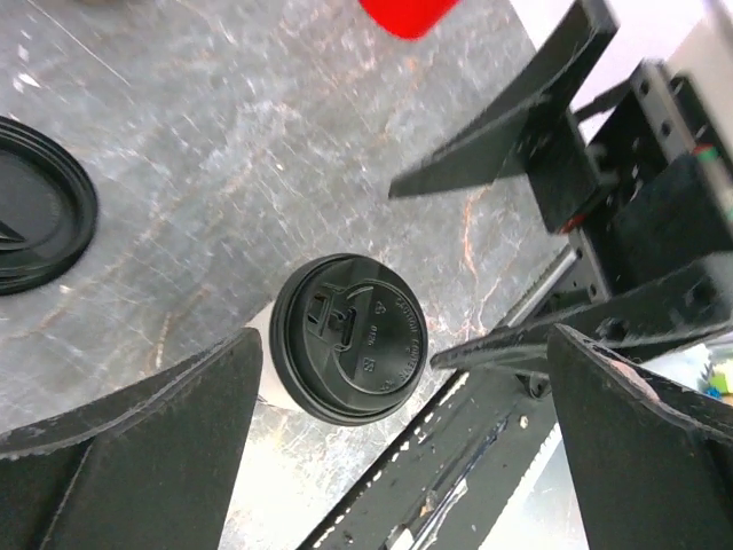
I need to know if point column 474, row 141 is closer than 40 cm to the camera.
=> yes
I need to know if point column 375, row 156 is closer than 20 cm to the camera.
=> no
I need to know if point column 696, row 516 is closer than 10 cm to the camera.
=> yes
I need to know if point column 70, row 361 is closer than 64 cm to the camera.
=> yes
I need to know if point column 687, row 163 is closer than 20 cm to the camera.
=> yes
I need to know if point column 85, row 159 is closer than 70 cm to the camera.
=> yes
